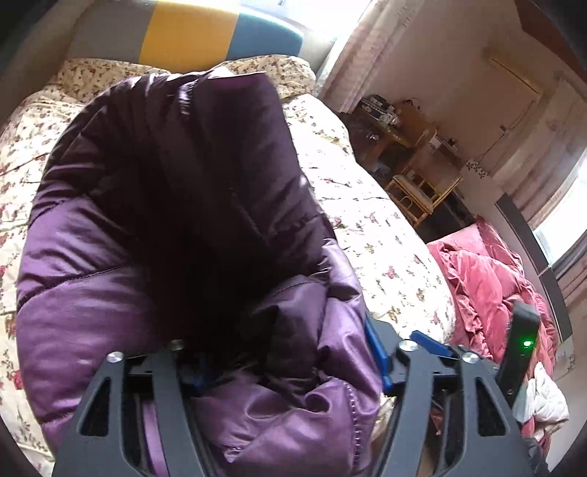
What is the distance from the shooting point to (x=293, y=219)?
10.8cm

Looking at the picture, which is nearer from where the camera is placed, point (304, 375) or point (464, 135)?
point (304, 375)

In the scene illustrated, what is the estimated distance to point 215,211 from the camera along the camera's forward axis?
0.341ft

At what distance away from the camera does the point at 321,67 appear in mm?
1054

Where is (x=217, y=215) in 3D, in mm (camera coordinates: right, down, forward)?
(-37, -15, 105)

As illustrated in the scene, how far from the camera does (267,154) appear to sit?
95 mm

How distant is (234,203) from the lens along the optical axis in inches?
3.93

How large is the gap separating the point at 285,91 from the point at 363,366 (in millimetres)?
1109

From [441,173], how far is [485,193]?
3.301ft

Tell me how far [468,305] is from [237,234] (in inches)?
28.45

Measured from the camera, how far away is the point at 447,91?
4.956 feet

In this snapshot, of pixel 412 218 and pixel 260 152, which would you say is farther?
pixel 412 218

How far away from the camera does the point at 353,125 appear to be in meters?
1.42

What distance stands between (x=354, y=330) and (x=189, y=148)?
0.11 m

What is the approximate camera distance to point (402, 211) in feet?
4.56

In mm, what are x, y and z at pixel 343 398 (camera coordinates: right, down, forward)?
(17, 53, 65)

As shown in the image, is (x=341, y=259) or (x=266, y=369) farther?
(x=341, y=259)

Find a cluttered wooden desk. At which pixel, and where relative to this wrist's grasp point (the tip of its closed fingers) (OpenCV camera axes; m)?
(396,125), offset (0.816, -0.999, 1.361)

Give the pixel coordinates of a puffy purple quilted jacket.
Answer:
(154,228)
